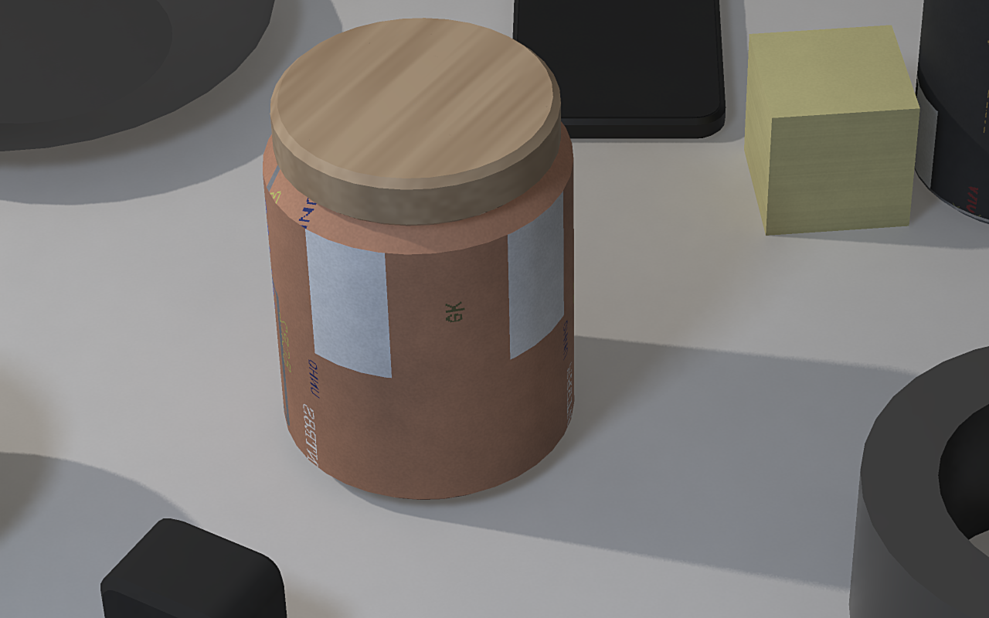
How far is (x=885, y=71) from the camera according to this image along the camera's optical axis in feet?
2.80

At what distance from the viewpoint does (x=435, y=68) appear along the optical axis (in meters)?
0.74

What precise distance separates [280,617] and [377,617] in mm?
39

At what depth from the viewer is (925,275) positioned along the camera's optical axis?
2.784 feet

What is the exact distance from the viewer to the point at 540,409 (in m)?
0.77

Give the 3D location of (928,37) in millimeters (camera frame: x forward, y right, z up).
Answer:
(849, 130, 81)

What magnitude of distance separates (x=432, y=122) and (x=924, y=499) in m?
0.16

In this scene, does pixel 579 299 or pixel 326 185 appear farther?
pixel 579 299

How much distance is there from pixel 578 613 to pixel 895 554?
0.310 ft

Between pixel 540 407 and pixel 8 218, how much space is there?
0.20 meters

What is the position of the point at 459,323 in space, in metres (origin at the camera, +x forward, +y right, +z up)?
(0.732, -0.009, -0.004)

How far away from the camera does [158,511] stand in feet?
2.55

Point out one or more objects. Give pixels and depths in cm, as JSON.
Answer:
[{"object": "cube", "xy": [830, 130], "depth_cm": 84.1}]

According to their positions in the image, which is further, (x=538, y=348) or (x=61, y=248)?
(x=61, y=248)

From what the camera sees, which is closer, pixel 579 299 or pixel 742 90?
pixel 579 299

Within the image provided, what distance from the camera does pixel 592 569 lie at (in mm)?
756

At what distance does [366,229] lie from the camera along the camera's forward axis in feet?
2.35

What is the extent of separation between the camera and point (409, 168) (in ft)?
2.33
